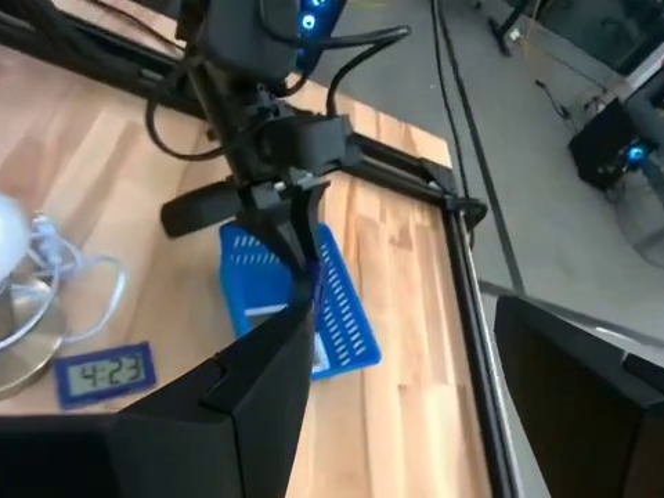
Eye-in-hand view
what is distance of the spot at pixel [162, 378] to the camera
37.0 cm
what is distance of the spot at pixel [361, 343] to the camera
40.9 cm
what is distance of the dark flat rectangle at pixel [105, 372] to the camera
34.5 cm
what is distance of the spot at pixel [476, 464] to the camera
43.7 cm
what is distance of the spot at pixel [65, 346] to the camera
35.4 cm
what is distance of the spot at pixel [632, 126] to the camera
288.6 cm
Depth-wise, the spot at pixel [271, 168] or the spot at pixel [383, 71]: which comes first?
The spot at pixel [271, 168]
